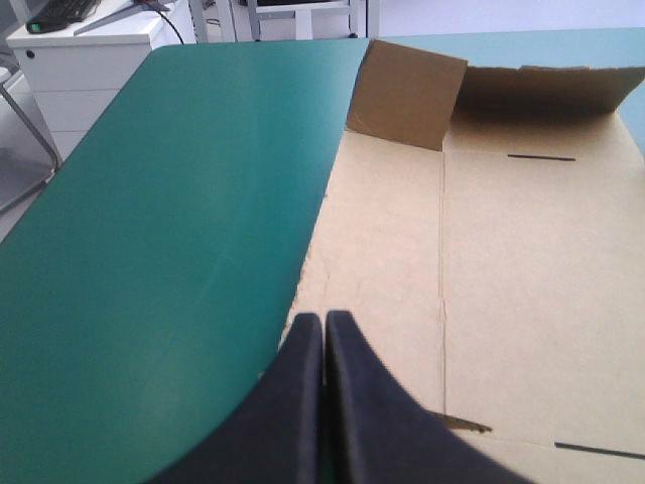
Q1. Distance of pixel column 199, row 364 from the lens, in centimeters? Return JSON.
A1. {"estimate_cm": 31.6}

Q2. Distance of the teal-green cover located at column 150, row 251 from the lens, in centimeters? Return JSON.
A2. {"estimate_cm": 39.6}

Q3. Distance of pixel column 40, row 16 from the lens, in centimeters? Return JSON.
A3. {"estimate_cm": 132.3}

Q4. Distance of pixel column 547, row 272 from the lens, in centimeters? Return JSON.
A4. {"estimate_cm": 36.4}

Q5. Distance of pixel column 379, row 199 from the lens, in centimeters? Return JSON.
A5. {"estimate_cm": 43.5}

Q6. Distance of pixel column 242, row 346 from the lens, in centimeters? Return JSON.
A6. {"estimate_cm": 32.5}

